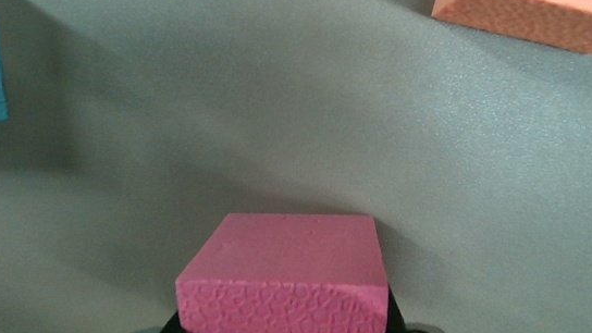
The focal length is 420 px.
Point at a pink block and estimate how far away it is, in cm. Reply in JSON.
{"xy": [282, 294], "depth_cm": 11.5}
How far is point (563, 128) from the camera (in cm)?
15.9
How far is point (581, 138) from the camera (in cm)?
15.9
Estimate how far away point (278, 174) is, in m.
0.17
